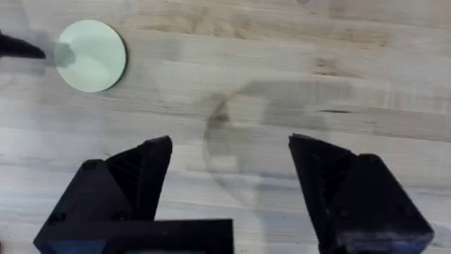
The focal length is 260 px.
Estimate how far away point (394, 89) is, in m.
0.422
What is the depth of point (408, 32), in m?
0.415
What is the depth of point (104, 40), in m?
0.421
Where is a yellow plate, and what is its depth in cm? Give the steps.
Pixel: (90, 55)
Edges: (54, 56), (127, 56)
Span in the image = 127 - 54 = 73 px
Actual span ≈ 12.1 cm
Depth = focal length × actual span / span in the image = 260 × 12.1 / 73 = 43.1 cm
